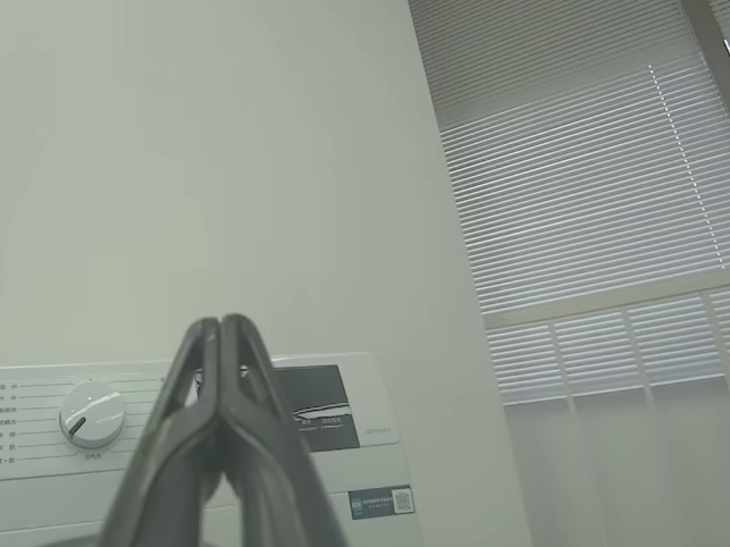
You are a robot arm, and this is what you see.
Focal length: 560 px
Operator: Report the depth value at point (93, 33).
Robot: 1.20 m
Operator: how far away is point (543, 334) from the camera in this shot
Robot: 2.03 m
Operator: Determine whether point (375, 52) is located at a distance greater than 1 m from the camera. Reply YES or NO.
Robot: YES
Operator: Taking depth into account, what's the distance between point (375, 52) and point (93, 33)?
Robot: 0.78 m
